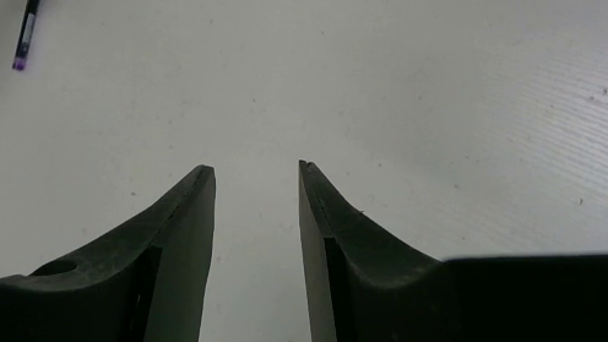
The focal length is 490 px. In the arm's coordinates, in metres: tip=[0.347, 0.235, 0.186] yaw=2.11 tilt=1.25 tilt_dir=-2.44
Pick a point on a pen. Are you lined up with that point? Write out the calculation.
Pen: pixel (23, 41)
Spot straight below the gripper: (386, 222)
Offset right in the picture ≈ -0.338 m
Offset up in the picture ≈ 0.193 m
Picture right, in the arm's axes = (cos(yaw), sin(yaw)) = (cos(2.11), sin(2.11)) = (-0.513, 0.858)
Picture up, in the arm's axes = (-sin(yaw), cos(yaw)) = (-0.858, -0.513)
Move = offset right × picture right + offset up × picture up = -0.338 × (-0.513, 0.858) + 0.193 × (-0.858, -0.513) = (0.008, -0.389) m
Target = tip + move = (0.347, 0.235) + (0.008, -0.389) = (0.355, -0.154) m
Length of the move = √(0.008² + (-0.389)²) = 0.389 m
Lined up (within 0.02 m)? 0.389 ≥ 0.02, so no
